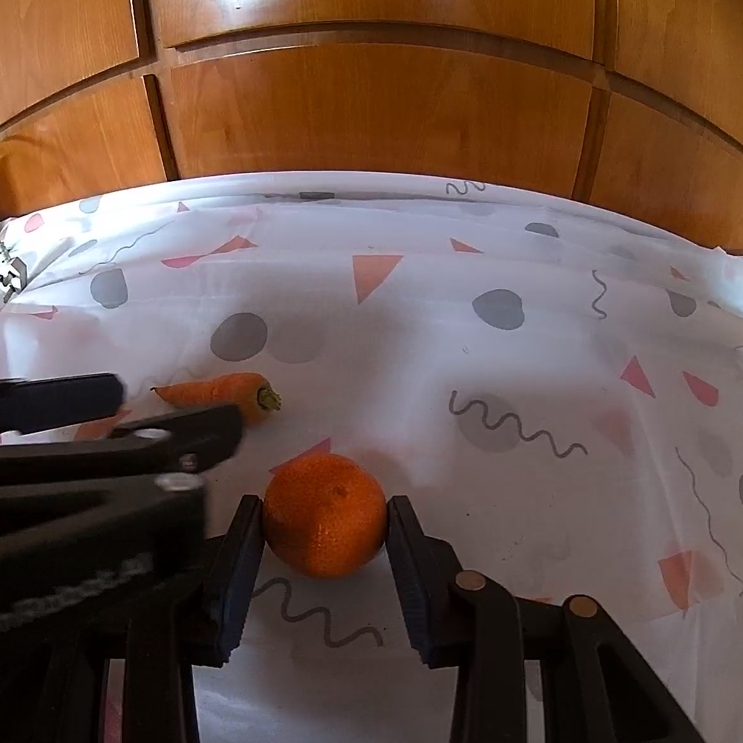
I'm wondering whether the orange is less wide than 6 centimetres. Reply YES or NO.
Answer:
YES
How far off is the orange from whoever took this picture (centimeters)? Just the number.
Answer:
10.4
